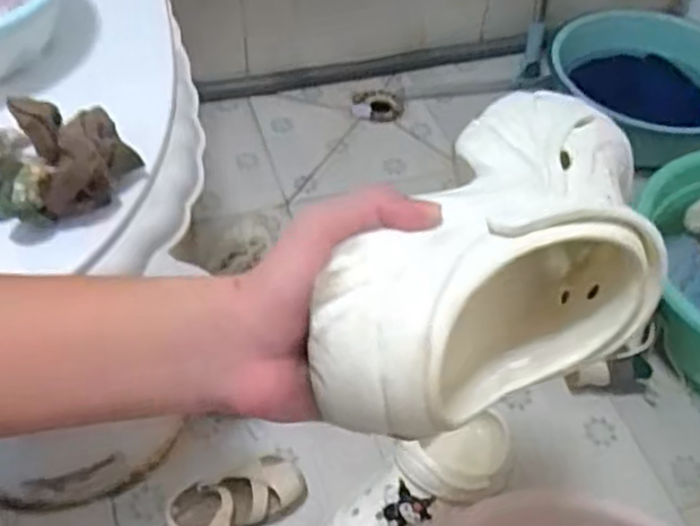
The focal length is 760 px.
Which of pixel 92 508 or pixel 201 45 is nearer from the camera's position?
pixel 92 508

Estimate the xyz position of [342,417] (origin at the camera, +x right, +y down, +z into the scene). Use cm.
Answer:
(-0.3, 7.0, 35.1)

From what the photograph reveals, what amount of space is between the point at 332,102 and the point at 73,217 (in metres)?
0.857

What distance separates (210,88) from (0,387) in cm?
107.7

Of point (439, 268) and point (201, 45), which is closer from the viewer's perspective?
point (439, 268)

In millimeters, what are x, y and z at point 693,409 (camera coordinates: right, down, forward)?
(426, 181, 941)

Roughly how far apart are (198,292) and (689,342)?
2.589 ft

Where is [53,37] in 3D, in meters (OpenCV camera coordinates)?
(-0.264, -0.201, 0.678)

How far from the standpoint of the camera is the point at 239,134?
4.246 feet

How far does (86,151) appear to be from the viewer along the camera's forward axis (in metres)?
0.519

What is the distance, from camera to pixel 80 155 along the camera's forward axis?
52.0 cm

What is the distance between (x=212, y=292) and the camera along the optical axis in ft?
1.153

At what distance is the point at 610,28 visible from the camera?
4.263 ft

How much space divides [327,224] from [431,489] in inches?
18.83

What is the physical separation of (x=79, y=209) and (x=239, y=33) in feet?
2.665

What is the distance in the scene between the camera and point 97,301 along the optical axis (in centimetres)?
34.2

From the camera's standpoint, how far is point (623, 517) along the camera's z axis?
0.699 metres

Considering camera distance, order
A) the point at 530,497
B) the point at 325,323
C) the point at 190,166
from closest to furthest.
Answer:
the point at 325,323
the point at 190,166
the point at 530,497

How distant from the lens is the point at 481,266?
1.136 feet

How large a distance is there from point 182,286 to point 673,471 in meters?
0.745

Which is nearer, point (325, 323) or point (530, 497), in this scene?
point (325, 323)

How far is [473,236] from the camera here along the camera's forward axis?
1.189 feet

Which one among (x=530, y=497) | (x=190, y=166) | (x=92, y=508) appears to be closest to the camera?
(x=190, y=166)
